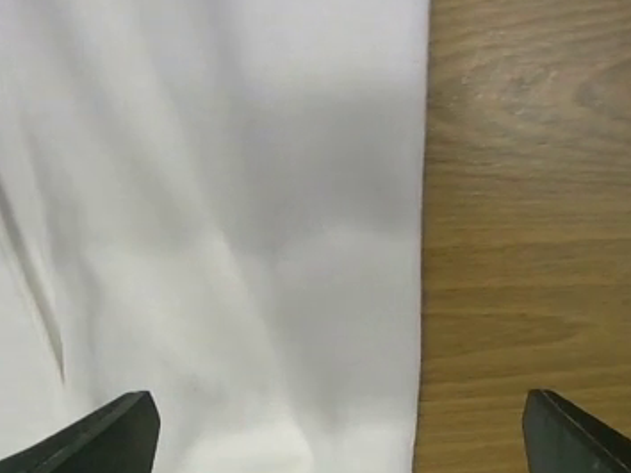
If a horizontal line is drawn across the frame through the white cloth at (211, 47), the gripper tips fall below it.
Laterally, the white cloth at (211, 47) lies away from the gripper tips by 3 cm to the left.
